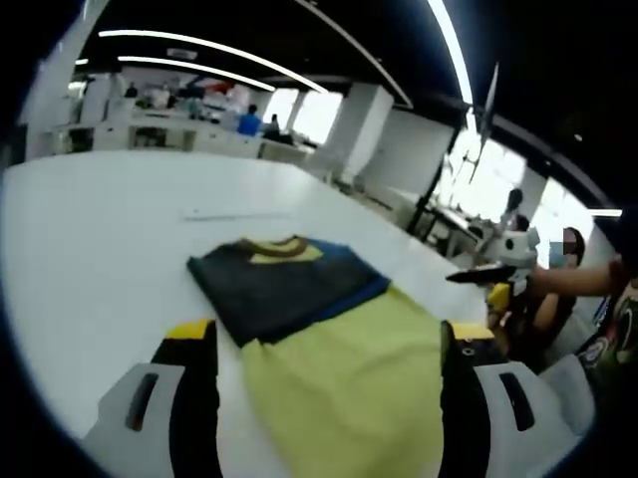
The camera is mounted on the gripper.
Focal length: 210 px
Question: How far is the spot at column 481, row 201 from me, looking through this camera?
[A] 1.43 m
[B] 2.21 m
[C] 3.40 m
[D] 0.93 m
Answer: [C]

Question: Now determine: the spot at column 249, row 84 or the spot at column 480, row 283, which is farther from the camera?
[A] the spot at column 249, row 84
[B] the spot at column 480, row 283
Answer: [A]

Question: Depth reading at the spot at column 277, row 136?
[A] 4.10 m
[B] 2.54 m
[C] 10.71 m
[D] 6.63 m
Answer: [B]

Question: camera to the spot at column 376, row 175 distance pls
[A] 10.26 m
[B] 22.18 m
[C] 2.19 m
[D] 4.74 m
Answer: [D]

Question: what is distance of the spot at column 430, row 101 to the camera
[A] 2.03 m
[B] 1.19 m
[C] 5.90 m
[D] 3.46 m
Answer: [D]

